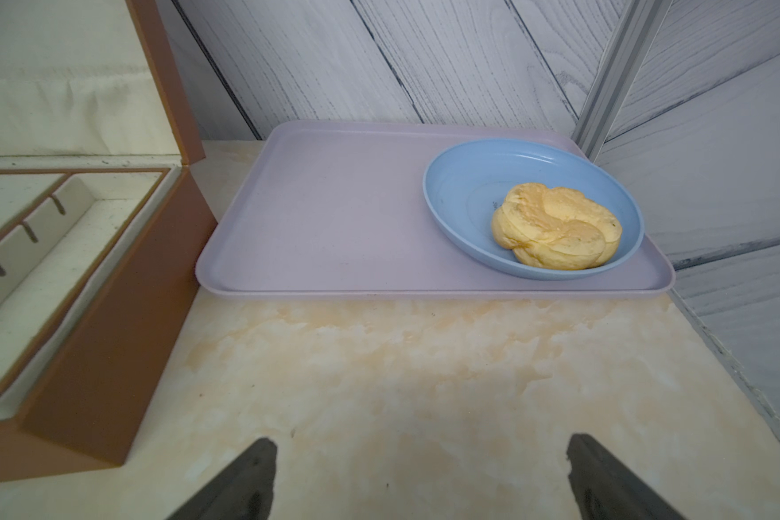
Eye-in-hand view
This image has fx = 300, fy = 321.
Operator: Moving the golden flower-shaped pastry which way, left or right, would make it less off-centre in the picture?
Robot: Left
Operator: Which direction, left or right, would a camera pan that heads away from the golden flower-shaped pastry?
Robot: Left
